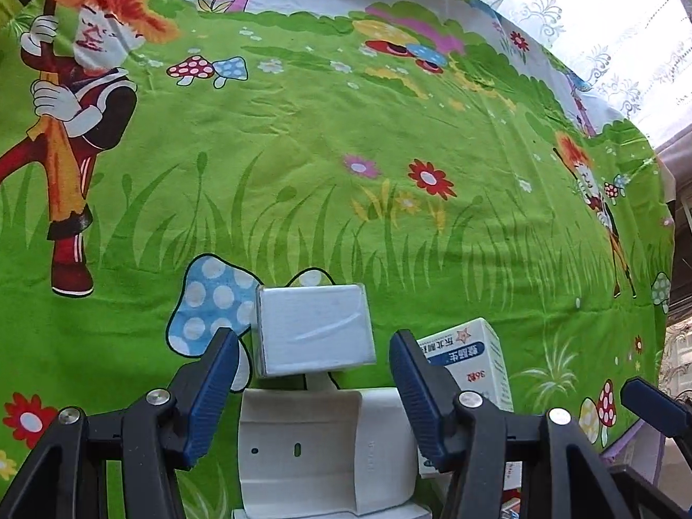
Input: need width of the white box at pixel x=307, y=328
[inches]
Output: Approx. 1.7 in
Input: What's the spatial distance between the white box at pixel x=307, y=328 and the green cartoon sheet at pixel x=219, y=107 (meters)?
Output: Approx. 0.161 m
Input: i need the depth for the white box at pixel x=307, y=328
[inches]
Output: Approx. 4.7 in
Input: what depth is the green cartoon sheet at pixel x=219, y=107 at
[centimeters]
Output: Approx. 19.9 cm
